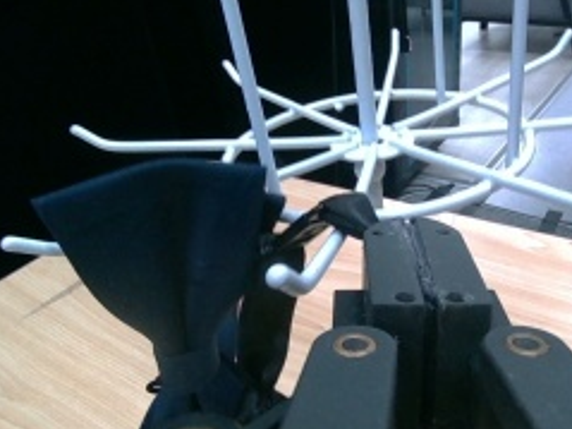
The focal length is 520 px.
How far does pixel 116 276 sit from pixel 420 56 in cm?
164.0

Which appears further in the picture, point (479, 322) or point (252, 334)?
point (252, 334)

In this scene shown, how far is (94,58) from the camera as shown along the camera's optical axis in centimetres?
126.1

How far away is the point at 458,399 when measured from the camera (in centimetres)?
7.9

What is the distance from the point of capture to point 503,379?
2.41 inches

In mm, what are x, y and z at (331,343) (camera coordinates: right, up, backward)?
(6, -18, -71)

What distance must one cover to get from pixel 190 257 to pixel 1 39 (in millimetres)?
1162

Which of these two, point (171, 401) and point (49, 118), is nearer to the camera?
point (171, 401)

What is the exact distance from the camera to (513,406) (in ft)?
0.189

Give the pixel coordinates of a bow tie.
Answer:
(161, 250)

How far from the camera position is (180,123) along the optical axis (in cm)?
148.2

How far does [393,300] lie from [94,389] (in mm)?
345

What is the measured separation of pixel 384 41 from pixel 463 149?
29.15 inches

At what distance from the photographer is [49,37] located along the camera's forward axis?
1.174m

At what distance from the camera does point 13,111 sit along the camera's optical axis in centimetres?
115.3

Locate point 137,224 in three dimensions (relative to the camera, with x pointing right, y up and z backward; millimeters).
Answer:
(-32, -2, -121)

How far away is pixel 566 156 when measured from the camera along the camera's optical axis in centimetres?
181.7

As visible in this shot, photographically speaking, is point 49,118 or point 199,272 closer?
point 199,272
